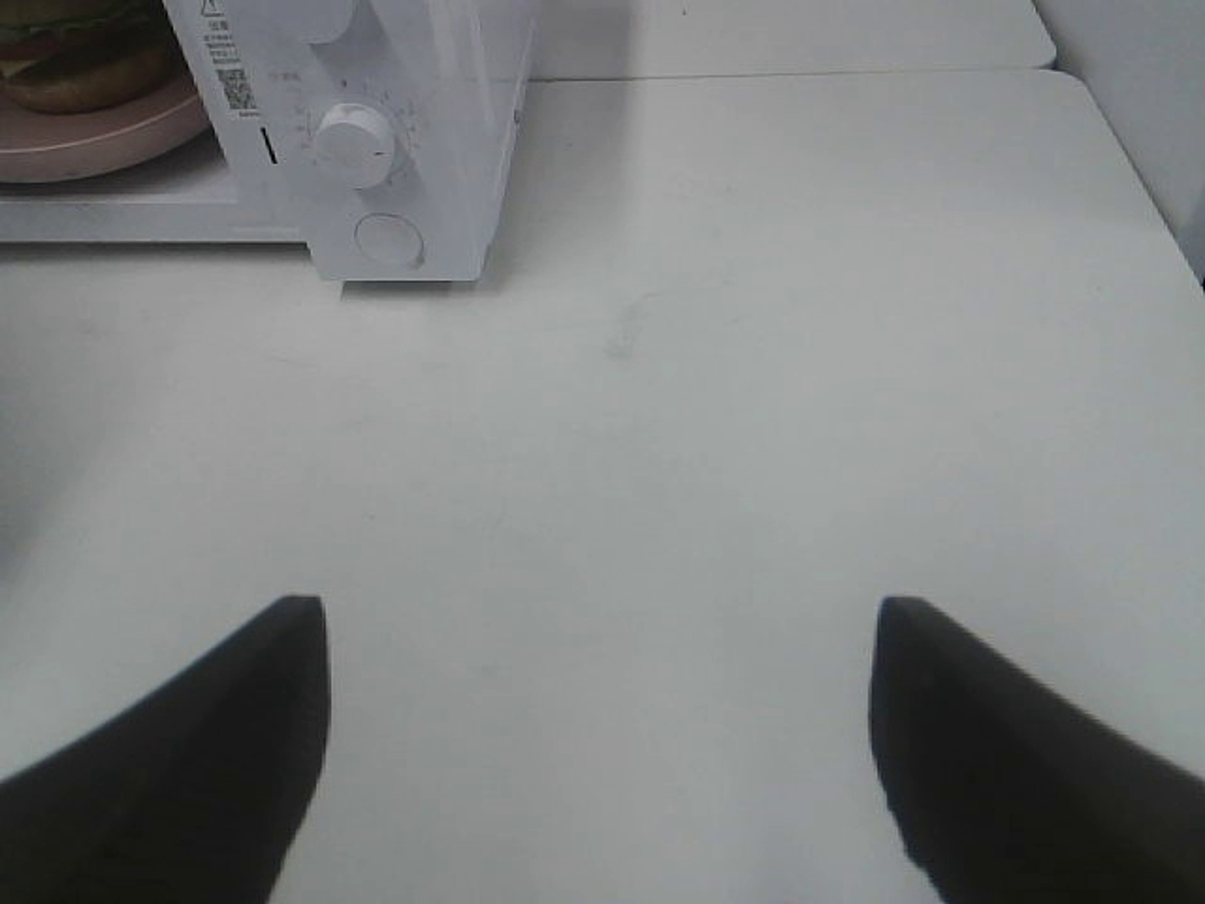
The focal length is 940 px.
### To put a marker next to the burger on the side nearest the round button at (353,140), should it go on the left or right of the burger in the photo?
right

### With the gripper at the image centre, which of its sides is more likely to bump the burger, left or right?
left

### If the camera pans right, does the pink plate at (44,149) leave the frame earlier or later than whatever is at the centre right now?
earlier

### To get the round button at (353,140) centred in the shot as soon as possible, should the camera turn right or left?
left

